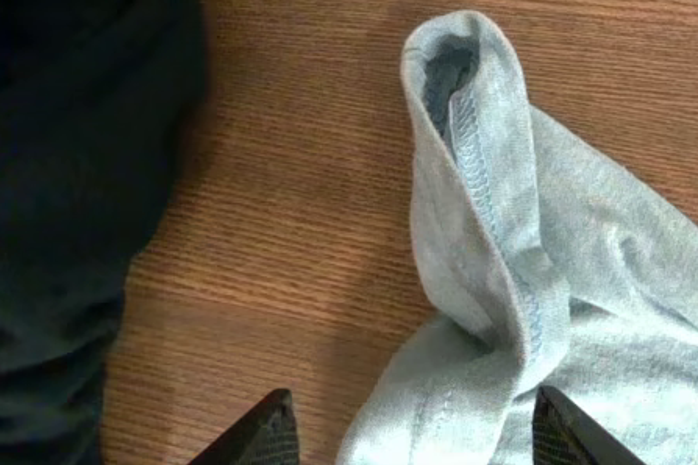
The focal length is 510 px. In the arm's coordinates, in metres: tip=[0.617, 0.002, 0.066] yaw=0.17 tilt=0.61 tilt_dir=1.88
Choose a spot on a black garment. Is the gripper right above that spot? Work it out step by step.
Black garment: at (61, 47)
Spot straight below the gripper: (428, 383)
Gap right in the image: about -0.109 m
Gap up in the image: about 0.095 m
Image right, in the arm's axes = (cos(yaw), sin(yaw)) = (cos(0.17), sin(0.17)) = (0.986, 0.169)
Image up, in the arm's axes = (-sin(yaw), cos(yaw)) = (-0.169, 0.986)
Move = gap right * image right + gap up * image up = -0.109 * (0.986, 0.169) + 0.095 * (-0.169, 0.986) = (-0.124, 0.075) m
Goal = tip + move = (0.617, 0.002) + (-0.124, 0.075) = (0.493, 0.077) m
Distance to move = sqrt((-0.124)^2 + 0.075^2) = 0.145 m
Lined up (within 0.02 m)? 0.145 >= 0.02, so no
